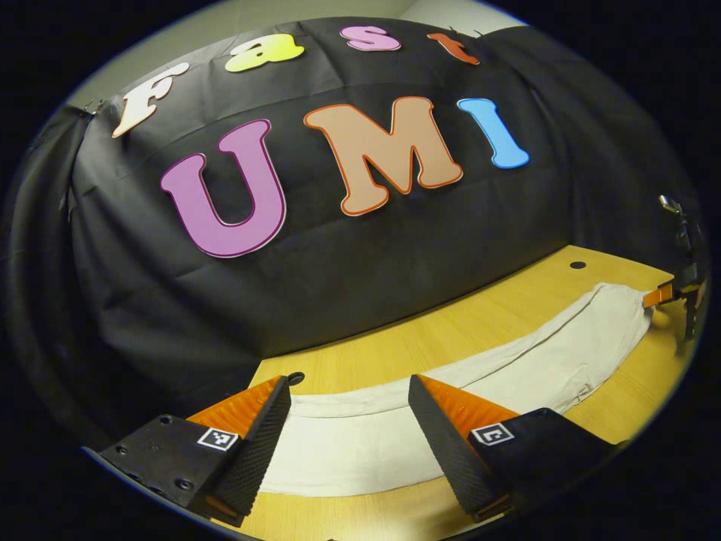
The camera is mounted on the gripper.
Can you tell how far the spot at pixel (344, 290) is from the camera? Say it as you would aloud.
Answer:
Fifty-three centimetres
Depth estimate for the spot at pixel (242, 293), please. Say it as you would aloud.
Answer:
Forty-nine centimetres
i need the depth for the pale trousers at pixel (508, 375)
Say it as you would aloud.
Answer:
Twenty-nine centimetres
Is the spot at pixel (194, 282) nearer to the point the photo was taken from than the spot at pixel (532, 171)? Yes or no?
Answer:
Yes
